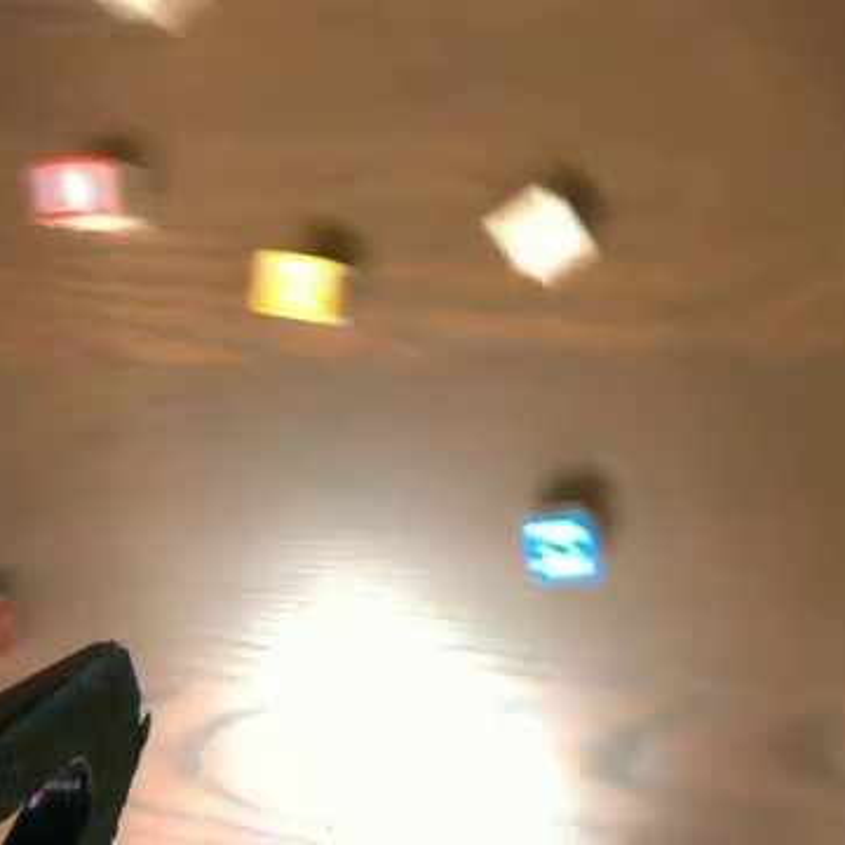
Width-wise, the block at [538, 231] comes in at 4 cm.
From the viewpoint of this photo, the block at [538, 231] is 35 cm away.
